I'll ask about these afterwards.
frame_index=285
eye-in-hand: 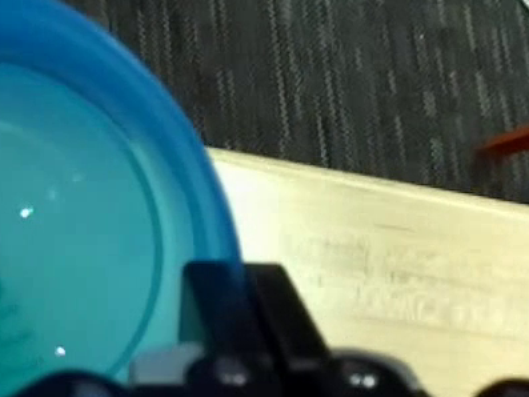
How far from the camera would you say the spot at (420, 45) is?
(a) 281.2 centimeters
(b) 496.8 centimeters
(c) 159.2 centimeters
(c) 159.2 centimeters
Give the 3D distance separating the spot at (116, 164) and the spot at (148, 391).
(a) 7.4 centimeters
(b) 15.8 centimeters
(a) 7.4 centimeters
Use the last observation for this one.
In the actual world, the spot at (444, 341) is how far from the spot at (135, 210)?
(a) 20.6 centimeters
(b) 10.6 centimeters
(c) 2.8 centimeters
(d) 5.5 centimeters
(a) 20.6 centimeters
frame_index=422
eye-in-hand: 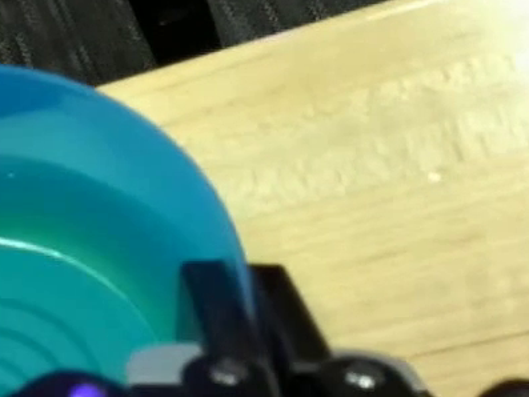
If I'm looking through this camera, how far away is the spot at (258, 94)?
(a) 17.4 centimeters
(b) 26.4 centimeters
(b) 26.4 centimeters
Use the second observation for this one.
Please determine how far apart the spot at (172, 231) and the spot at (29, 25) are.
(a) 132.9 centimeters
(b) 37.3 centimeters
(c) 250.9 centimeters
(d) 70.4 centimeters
(a) 132.9 centimeters
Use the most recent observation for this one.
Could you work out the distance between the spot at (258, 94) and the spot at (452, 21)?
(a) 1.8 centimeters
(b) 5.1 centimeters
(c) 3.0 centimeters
(b) 5.1 centimeters
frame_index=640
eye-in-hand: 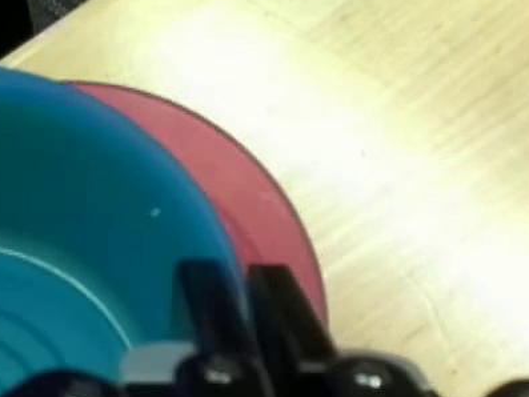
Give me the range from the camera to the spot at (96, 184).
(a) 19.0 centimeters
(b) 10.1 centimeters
(a) 19.0 centimeters
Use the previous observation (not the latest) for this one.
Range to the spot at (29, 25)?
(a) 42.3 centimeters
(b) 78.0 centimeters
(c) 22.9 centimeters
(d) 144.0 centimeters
(d) 144.0 centimeters
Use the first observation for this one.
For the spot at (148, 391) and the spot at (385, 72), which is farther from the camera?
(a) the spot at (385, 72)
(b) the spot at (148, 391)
(a) the spot at (385, 72)
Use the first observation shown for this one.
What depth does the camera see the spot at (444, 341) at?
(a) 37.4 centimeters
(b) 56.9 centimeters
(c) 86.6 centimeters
(a) 37.4 centimeters
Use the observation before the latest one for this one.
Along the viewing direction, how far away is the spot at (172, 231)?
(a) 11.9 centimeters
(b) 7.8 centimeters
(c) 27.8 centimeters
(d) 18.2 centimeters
(d) 18.2 centimeters
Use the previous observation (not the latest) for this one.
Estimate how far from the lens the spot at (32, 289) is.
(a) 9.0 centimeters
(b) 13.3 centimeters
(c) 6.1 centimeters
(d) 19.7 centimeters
(d) 19.7 centimeters
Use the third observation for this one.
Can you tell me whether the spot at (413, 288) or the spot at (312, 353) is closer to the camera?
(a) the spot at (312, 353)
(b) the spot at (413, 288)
(a) the spot at (312, 353)
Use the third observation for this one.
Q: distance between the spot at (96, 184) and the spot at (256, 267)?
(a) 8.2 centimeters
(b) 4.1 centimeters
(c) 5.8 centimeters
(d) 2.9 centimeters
(b) 4.1 centimeters
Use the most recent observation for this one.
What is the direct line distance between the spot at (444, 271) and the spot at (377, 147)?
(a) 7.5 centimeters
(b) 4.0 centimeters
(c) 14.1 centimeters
(b) 4.0 centimeters
